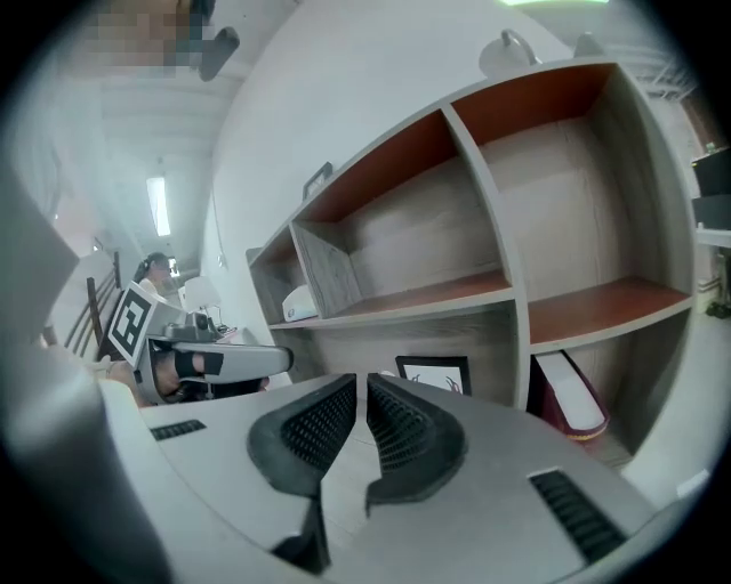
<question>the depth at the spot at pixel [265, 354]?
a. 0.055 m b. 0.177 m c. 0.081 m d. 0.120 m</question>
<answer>d.</answer>
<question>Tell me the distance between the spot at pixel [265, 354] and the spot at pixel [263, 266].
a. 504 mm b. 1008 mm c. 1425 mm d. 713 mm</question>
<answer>a.</answer>
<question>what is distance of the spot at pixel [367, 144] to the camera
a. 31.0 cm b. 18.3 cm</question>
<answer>a.</answer>
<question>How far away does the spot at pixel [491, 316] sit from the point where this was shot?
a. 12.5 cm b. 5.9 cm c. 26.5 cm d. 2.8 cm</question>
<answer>c.</answer>
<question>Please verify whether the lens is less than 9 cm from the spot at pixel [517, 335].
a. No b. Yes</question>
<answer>a.</answer>
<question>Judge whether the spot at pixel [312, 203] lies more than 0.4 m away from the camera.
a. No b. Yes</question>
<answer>a.</answer>
